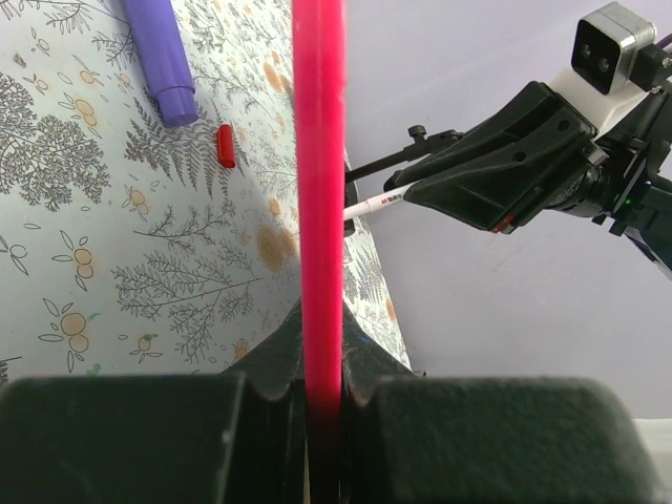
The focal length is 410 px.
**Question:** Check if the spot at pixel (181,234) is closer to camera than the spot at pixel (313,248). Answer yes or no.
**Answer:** no

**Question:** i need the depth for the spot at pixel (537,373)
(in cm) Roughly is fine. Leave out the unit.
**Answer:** 69

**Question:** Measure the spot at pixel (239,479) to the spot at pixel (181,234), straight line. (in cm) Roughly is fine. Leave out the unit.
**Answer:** 27

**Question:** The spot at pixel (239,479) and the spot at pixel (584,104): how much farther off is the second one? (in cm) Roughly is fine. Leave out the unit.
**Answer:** 23

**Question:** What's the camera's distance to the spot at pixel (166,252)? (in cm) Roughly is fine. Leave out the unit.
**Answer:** 27

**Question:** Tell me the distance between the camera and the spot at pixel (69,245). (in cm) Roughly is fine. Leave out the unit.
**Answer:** 21

